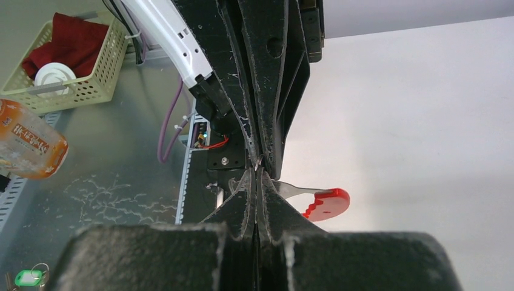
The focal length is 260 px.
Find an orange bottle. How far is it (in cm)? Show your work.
Position in the image: (33, 143)
Edge pixels: (33, 113), (33, 178)
Apparent size = 178 − 113 = 65 px
True size ≈ 12.6 cm
Distance = focal length × true size / apparent size = 260 × 12.6 / 65 = 50.4 cm
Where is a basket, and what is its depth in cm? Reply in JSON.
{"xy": [91, 88], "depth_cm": 57.6}
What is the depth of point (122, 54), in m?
0.698
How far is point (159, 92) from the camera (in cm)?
62.0
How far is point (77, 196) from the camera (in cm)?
49.0
